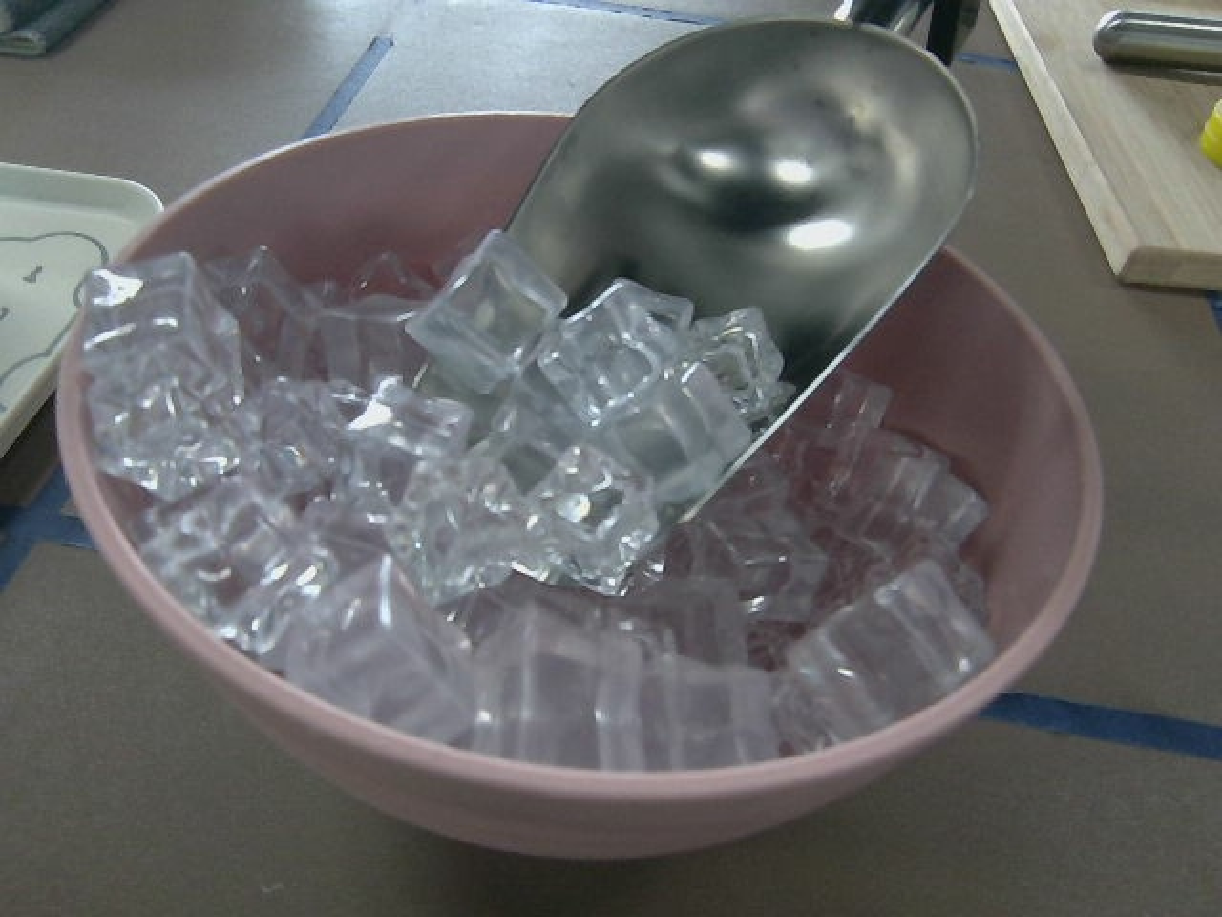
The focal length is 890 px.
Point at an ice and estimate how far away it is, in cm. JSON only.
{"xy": [482, 325], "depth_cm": 19.7}
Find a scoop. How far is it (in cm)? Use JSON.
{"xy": [778, 167], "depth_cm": 21.4}
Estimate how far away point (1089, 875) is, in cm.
21.5
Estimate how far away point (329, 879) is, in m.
0.204
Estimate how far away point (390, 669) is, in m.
0.147
